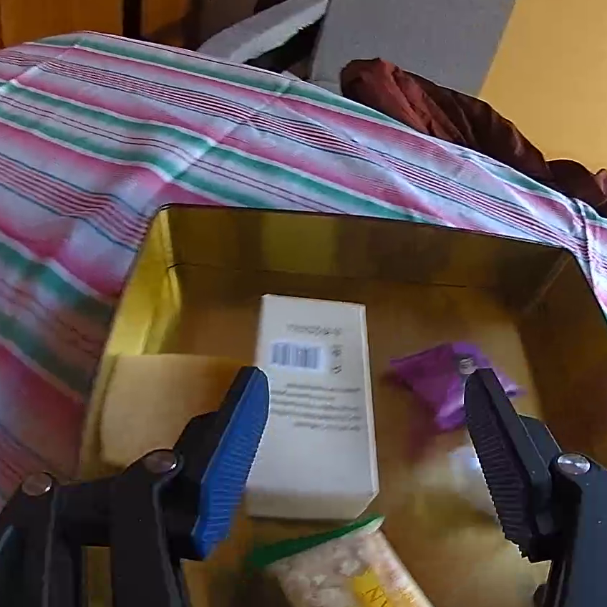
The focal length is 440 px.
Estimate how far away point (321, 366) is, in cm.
18.7
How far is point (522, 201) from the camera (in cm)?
40.5
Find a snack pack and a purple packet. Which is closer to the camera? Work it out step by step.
Snack pack: pixel (345, 581), depth ≈ 14.4 cm
Purple packet: pixel (436, 371), depth ≈ 22.8 cm
Comparison: 14.4 < 22.8
Closer: snack pack
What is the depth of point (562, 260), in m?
0.287
